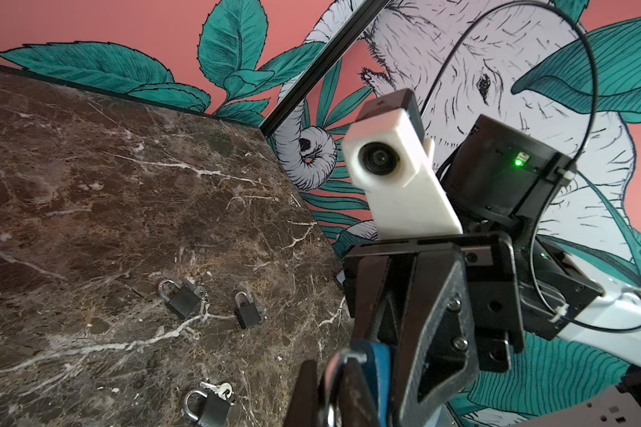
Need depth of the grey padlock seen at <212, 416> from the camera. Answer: Maybe 314 mm.
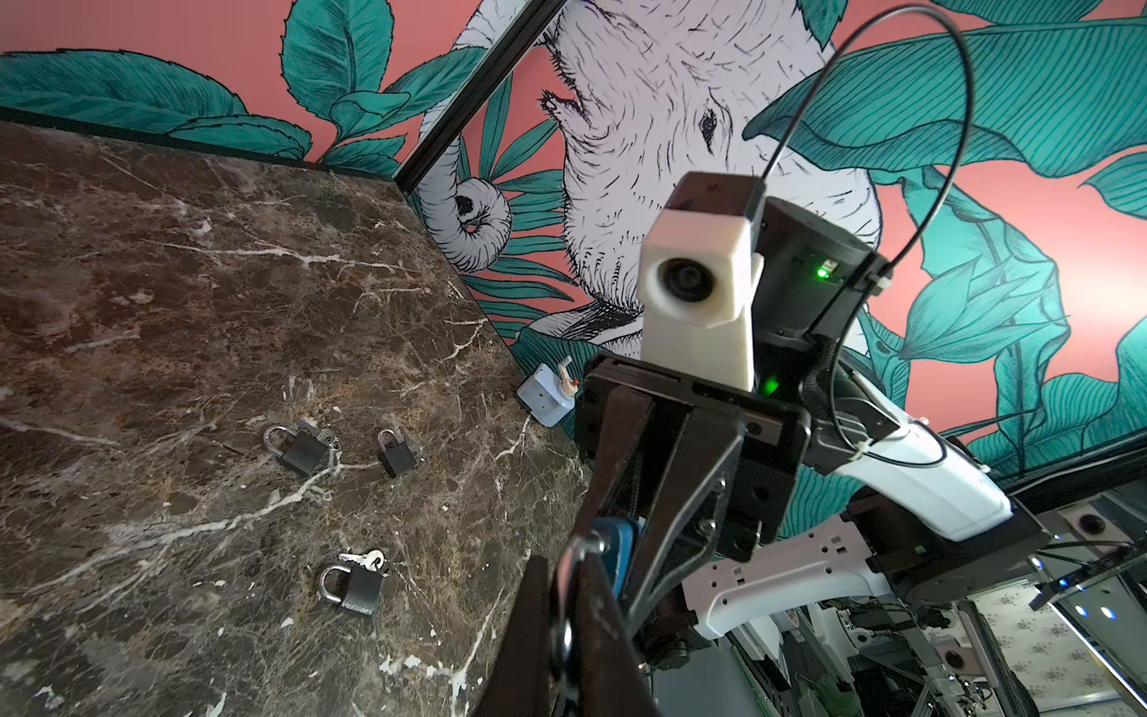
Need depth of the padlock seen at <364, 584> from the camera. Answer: Maybe 347 mm.
